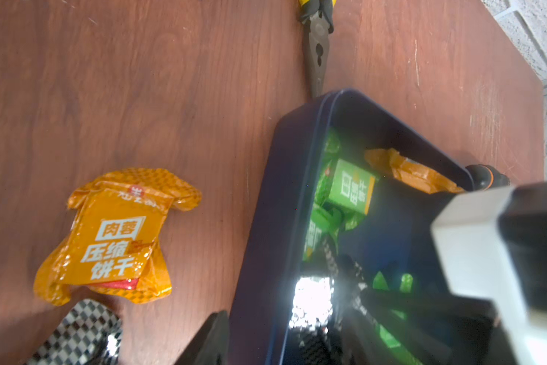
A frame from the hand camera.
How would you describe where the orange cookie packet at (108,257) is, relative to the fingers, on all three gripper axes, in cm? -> left 8.0, up 0.8 and forward 2.1
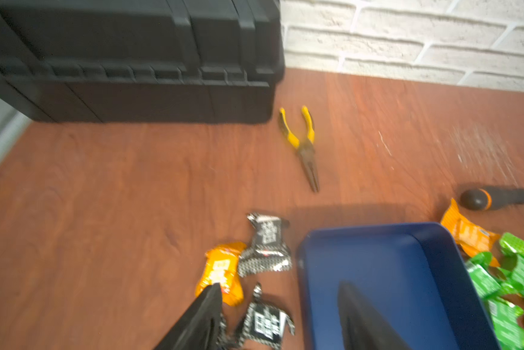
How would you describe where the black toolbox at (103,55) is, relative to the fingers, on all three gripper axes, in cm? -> left 21.8, up 9.7 and forward 21.9
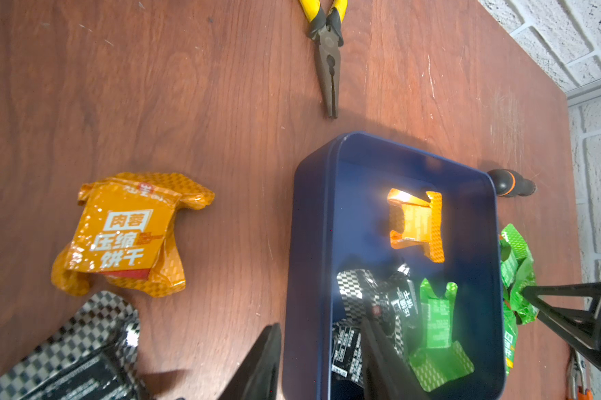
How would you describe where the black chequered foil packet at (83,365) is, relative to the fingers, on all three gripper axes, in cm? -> left 11.2, down 2.4 and forward 0.0
